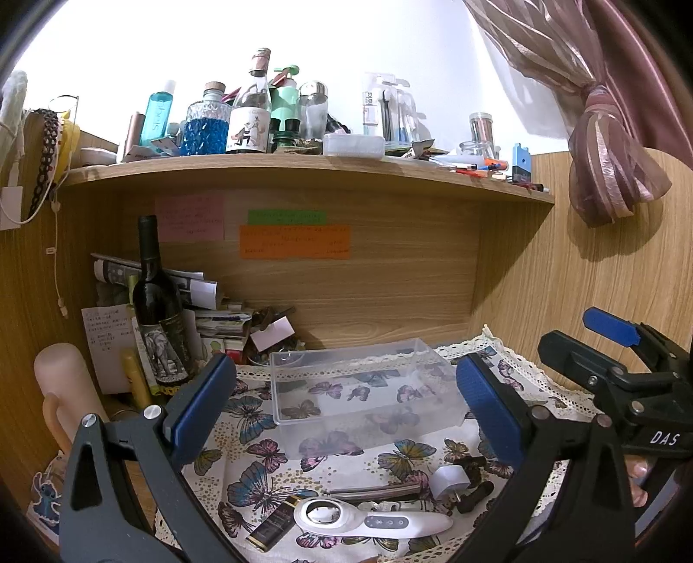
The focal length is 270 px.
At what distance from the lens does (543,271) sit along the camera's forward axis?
38.9cm

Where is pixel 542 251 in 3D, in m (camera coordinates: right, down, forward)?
(0.361, -0.051, 0.390)

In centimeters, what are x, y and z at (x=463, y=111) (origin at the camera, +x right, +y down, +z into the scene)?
(28.7, -41.2, 50.9)

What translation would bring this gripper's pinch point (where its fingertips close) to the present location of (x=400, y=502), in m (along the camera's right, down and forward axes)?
(0.058, 0.202, 0.074)

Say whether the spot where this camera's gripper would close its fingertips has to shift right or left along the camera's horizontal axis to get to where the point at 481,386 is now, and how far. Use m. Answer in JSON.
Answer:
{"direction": "right", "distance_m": 0.051}

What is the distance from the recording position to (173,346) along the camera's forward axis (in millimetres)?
283

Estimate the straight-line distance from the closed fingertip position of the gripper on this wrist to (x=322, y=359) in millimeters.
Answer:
309

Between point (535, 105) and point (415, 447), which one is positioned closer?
point (415, 447)

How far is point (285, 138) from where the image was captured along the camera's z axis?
0.289 metres

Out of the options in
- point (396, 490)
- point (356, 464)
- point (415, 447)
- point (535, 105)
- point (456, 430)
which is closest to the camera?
point (396, 490)

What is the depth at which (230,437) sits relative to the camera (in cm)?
28.2

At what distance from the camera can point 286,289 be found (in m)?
0.496

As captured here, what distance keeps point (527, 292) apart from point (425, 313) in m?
0.235

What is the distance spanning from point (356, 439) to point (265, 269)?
0.333m

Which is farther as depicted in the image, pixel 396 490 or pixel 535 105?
pixel 535 105

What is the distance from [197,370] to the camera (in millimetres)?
336

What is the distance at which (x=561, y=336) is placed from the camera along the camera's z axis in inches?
3.85

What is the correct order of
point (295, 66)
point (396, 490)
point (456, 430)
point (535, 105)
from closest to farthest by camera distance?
1. point (396, 490)
2. point (456, 430)
3. point (295, 66)
4. point (535, 105)

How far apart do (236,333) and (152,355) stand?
0.138 m

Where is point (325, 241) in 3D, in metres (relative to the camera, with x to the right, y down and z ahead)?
(-0.038, -0.071, 0.493)

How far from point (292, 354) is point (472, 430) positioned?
29.7cm

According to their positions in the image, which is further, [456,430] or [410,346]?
[410,346]

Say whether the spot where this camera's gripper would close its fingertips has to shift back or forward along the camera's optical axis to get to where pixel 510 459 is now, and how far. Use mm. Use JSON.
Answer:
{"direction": "back", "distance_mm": 74}

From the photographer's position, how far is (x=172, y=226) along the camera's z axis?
41.1cm

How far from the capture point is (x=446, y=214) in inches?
21.19

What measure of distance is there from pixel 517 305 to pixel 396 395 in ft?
0.994

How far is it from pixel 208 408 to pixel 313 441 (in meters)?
0.228
